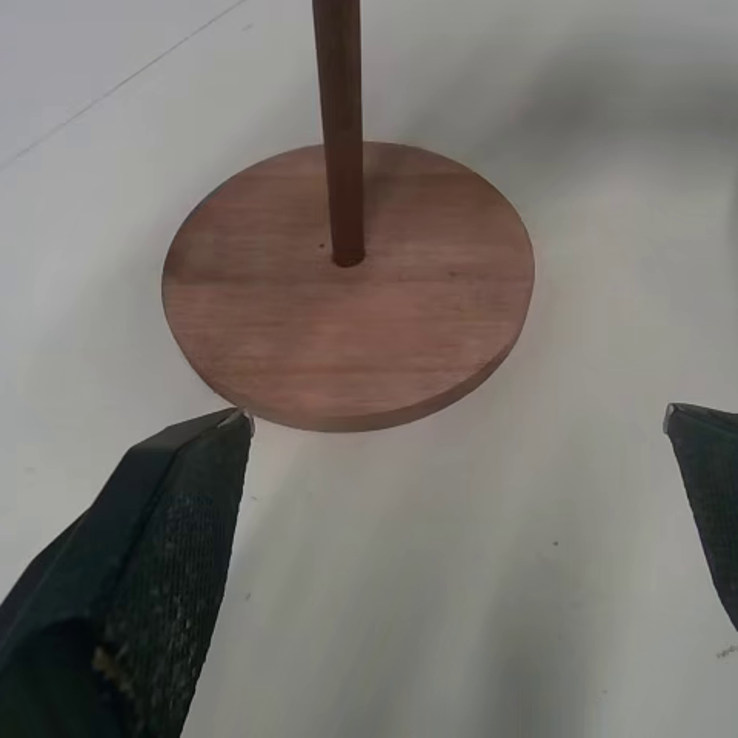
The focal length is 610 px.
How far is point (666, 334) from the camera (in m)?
0.22
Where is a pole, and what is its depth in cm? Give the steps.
Location: (340, 131)
Edge pixels: (324, 134), (362, 132)
Span in the image = √((362 - 324)² + (134 - 132)²) = 38 px
Physical span ≈ 1.1 cm
Distance = focal length × physical span / span in the image = 610 × 1.1 / 38 = 17.7 cm
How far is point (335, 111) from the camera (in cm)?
17.3
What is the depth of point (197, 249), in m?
0.23
